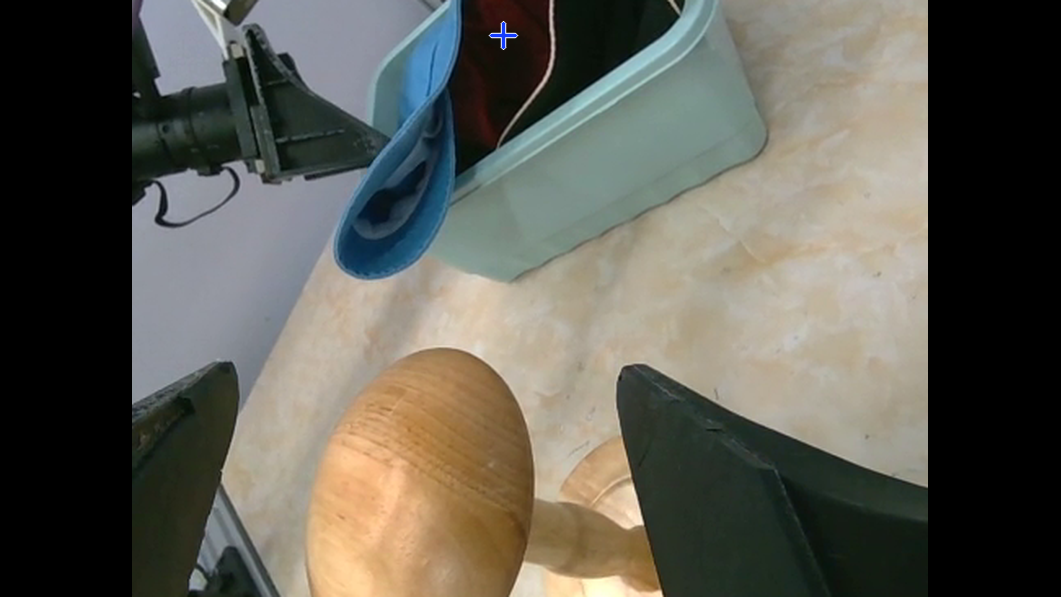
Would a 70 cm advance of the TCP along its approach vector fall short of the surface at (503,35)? No.
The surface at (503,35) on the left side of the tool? No.
